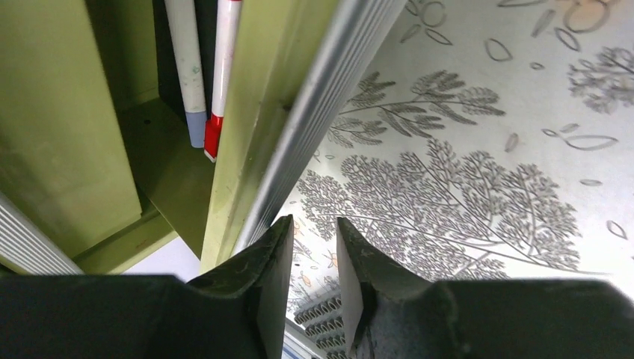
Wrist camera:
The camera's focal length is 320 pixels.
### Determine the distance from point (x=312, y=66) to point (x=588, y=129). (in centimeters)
The segment joining point (x=312, y=66) and point (x=588, y=129) has a length of 8.4 centimeters.

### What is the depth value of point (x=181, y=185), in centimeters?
Point (x=181, y=185) is at a depth of 21.4 centimeters.

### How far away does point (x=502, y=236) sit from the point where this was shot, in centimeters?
From where the picture was taken, point (x=502, y=236) is about 13.3 centimeters away.

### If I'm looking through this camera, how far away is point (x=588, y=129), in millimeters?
The estimated depth of point (x=588, y=129) from the camera is 94 millimeters.

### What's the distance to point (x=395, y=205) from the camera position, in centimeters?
Point (x=395, y=205) appears at a camera distance of 16.5 centimeters.

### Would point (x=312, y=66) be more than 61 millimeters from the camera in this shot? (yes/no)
Yes.

